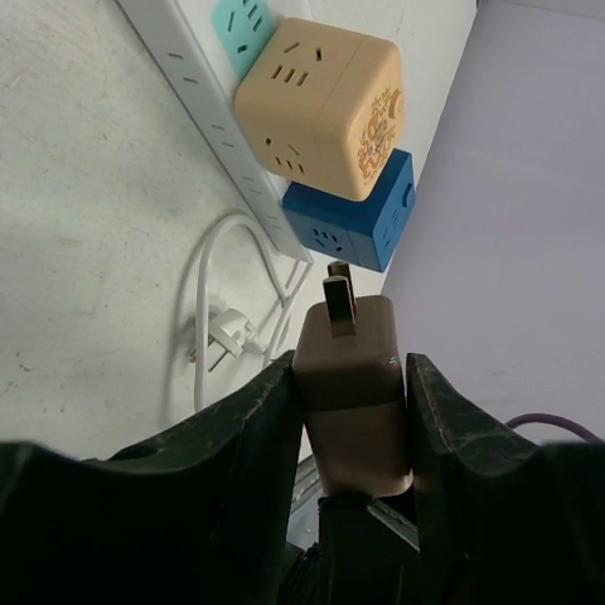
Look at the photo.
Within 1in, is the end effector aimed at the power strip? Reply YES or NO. NO
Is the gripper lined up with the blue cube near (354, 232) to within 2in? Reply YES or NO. NO
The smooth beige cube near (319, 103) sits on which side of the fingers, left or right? left
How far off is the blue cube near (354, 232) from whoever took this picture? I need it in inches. 11.0in
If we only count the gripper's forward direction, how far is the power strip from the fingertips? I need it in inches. 4.4in
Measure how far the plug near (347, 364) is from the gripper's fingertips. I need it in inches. 1.2in
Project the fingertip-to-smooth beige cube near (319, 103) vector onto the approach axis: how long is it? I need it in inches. 4.4in
